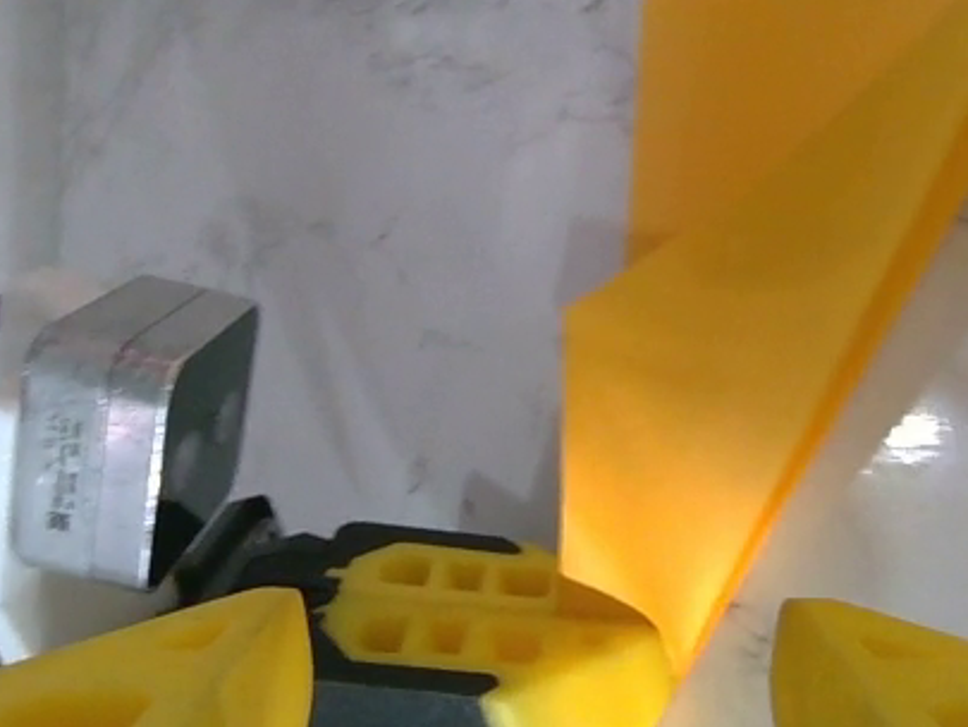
Distance the end effector must still advance to come level with the paper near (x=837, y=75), in inches? No need to be exact. Answer: 4
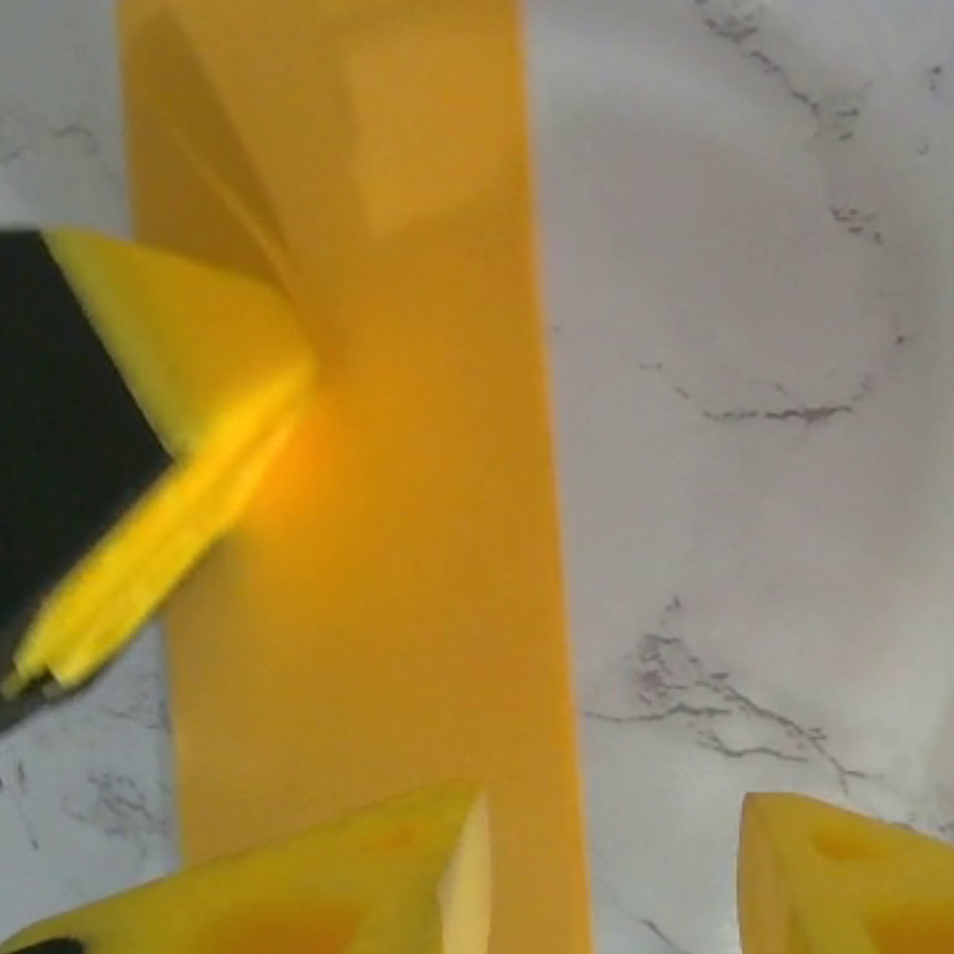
Distance the end effector must still advance to come level with the yellow-orange paper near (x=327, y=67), in inches? No need to be exact. Answer: 4
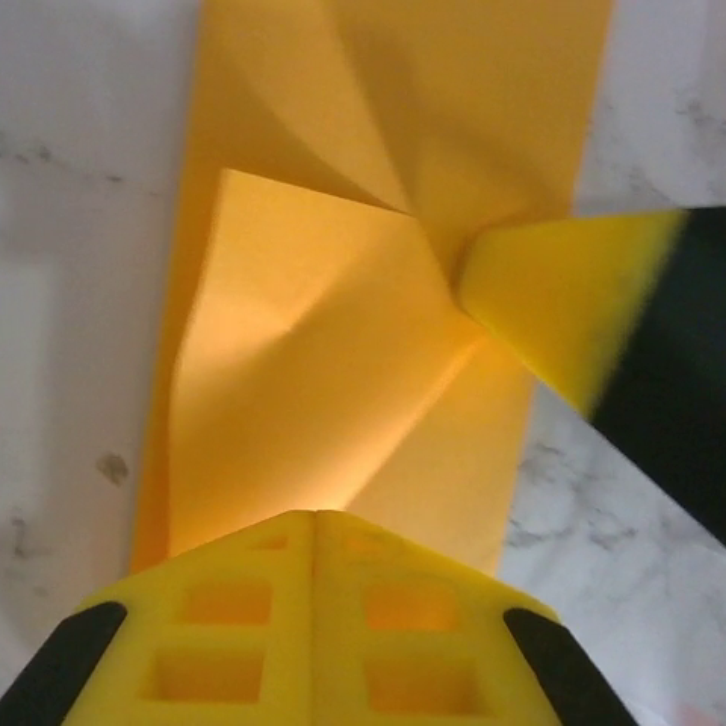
Distance the end effector must still advance to come level with the paper near (x=439, y=112), in inches? No need to be exact. Answer: 2
